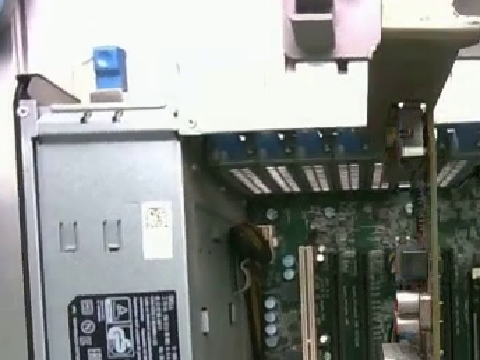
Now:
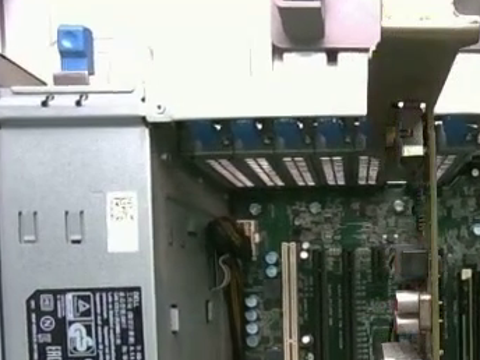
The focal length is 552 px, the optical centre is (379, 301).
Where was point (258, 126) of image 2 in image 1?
[281, 136]
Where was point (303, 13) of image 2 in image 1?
[315, 25]
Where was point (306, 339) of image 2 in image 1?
[323, 339]
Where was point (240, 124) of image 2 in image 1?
[264, 136]
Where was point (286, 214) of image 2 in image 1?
[302, 218]
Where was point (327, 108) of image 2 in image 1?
[345, 119]
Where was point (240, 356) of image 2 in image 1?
[260, 356]
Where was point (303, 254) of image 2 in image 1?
[319, 257]
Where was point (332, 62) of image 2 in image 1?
[343, 70]
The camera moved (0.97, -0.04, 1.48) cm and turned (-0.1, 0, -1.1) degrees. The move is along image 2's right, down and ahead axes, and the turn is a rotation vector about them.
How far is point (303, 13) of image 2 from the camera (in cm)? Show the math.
In image 1: (315, 25)
Lens distortion: small
Without the rotation = (315, 25) rotated by (0.1, 0, 1.1) degrees = (320, 23)
Disparity in x = 320 - 303 = 17 px
Pixels from centre = 320 - 379 = -59 px
Depth = (focal length · move right - pixels from centre · move ahead) / disparity = (552 · 0.97 - (-59) · 1.48) / 17 = (535.44 - (-87.32)) / 17 = 622.76 / 17 = 36.6 cm
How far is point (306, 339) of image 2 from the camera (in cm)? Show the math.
In image 1: (323, 339)
Lens distortion: small
Without the rotation = (323, 339) rotated by (0.1, 0, 1.1) degrees = (322, 337)
Disparity in x = 322 - 306 = 16 px
Pixels from centre = 322 - 379 = -57 px
Depth = (focal length · move right - pixels from centre · move ahead) / disparity = (552 · 0.97 - (-57) · 1.48) / 16 = (535.44 - (-84.36)) / 16 = 619.8 / 16 = 38.7 cm
